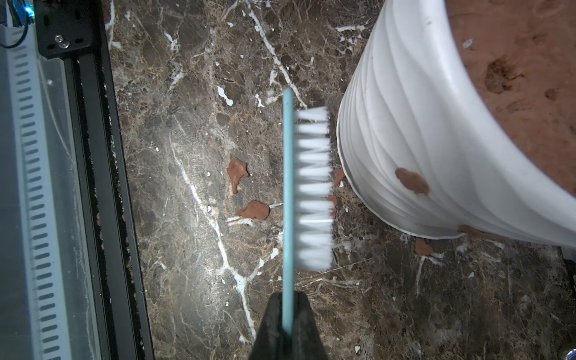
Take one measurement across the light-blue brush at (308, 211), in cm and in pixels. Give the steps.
Real size ≈ 2.0 cm
Edges: (283, 211), (332, 212)
Size in pixels = √((332 − 283)² + (212 − 211)²) = 49 px
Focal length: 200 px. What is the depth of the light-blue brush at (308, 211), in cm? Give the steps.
Depth = focal length × real size ÷ size in pixels = 200 × 2.0 ÷ 49 = 8.2 cm
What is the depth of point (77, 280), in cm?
23.9
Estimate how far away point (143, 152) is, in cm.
25.7
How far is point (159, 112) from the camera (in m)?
0.262
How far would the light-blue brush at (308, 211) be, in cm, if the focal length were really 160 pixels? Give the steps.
Depth = focal length × real size ÷ size in pixels = 160 × 2.0 ÷ 49 = 6.5 cm
